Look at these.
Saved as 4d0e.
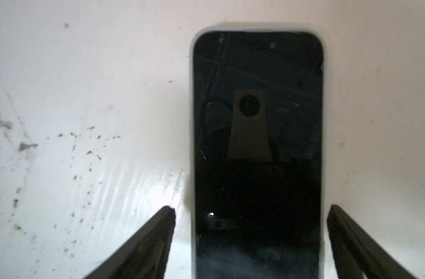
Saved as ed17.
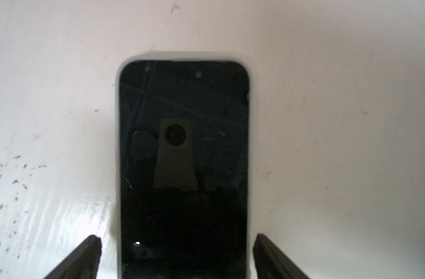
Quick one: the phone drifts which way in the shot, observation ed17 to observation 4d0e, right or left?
right
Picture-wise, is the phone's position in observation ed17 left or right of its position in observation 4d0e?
left
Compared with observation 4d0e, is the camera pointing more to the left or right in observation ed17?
right
